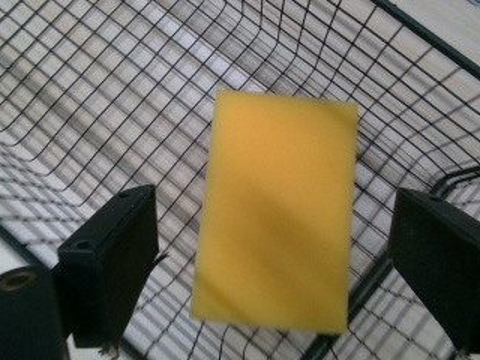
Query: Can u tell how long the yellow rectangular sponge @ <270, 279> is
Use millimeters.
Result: 105 millimeters
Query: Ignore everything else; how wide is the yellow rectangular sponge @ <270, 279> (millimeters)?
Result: 67 millimeters
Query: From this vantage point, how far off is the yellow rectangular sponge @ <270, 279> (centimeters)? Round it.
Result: 14 centimeters
